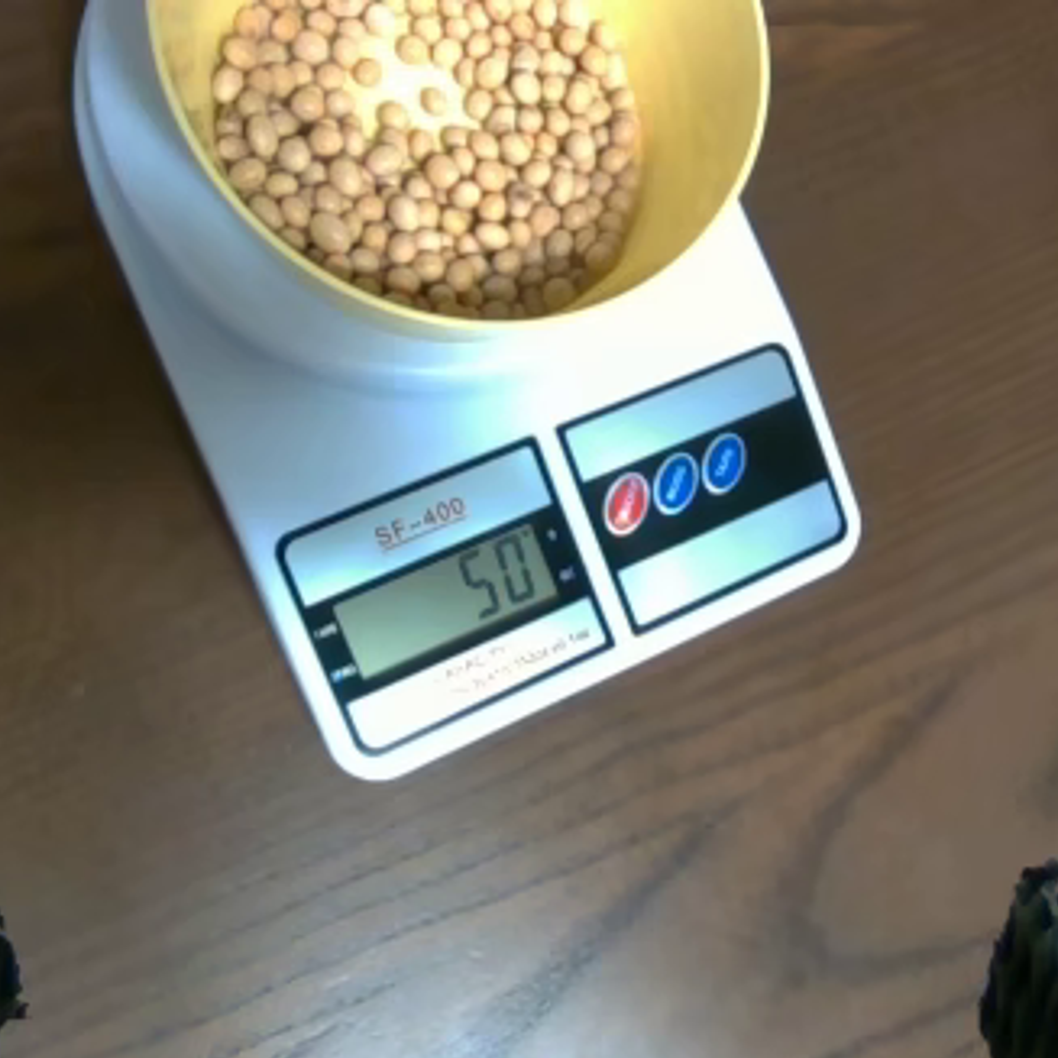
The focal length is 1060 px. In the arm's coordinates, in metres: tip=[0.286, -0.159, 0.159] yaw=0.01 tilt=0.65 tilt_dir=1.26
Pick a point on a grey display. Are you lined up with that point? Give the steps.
Grey display: at (451, 590)
Going straight down, the gripper lands at: (339, 822)
Error right in the picture ≈ 0.022 m
Error up in the picture ≈ 0.055 m
Picture right, in the arm's axes = (cos(yaw), sin(yaw)) = (cos(0.01), sin(0.01)) = (1.000, 0.010)
Picture up, in the arm's axes = (-sin(yaw), cos(yaw)) = (-0.010, 1.000)
Move = error right × picture right + error up × picture up = 0.022 × (1.000, 0.010) + 0.055 × (-0.010, 1.000) = (0.021, 0.055) m
New position = tip + move = (0.286, -0.159) + (0.021, 0.055) = (0.307, -0.104) m
Distance to move = √(0.021² + 0.055²) = 0.059 m
Lined up (within 0.02 m)? 0.059 ≥ 0.02, so no
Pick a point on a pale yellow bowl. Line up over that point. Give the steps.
Pale yellow bowl: at (716, 147)
Going straight down, the gripper lands at: (339, 822)
Error right in the picture ≈ 0.065 m
Error up in the picture ≈ 0.142 m
Picture right, in the arm's axes = (cos(yaw), sin(yaw)) = (cos(0.01), sin(0.01)) = (1.000, 0.010)
Picture up, in the arm's axes = (-sin(yaw), cos(yaw)) = (-0.010, 1.000)
Move = error right × picture right + error up × picture up = 0.065 × (1.000, 0.010) + 0.142 × (-0.010, 1.000) = (0.064, 0.143) m
New position = tip + move = (0.286, -0.159) + (0.064, 0.143) = (0.350, -0.016) m
Distance to move = √(0.064² + 0.143²) = 0.157 m
Lined up to begin with (within 0.02 m)? 0.157 ≥ 0.02, so no
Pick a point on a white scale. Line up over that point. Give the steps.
White scale: at (438, 428)
Going straight down, the gripper lands at: (339, 822)
Error right in the picture ≈ 0.017 m
Error up in the picture ≈ 0.092 m
Picture right, in the arm's axes = (cos(yaw), sin(yaw)) = (cos(0.01), sin(0.01)) = (1.000, 0.010)
Picture up, in the arm's axes = (-sin(yaw), cos(yaw)) = (-0.010, 1.000)
Move = error right × picture right + error up × picture up = 0.017 × (1.000, 0.010) + 0.092 × (-0.010, 1.000) = (0.016, 0.092) m
New position = tip + move = (0.286, -0.159) + (0.016, 0.092) = (0.302, -0.067) m
Distance to move = √(0.016² + 0.092²) = 0.093 m
Lined up to begin with (within 0.02 m)? 0.093 ≥ 0.02, so no
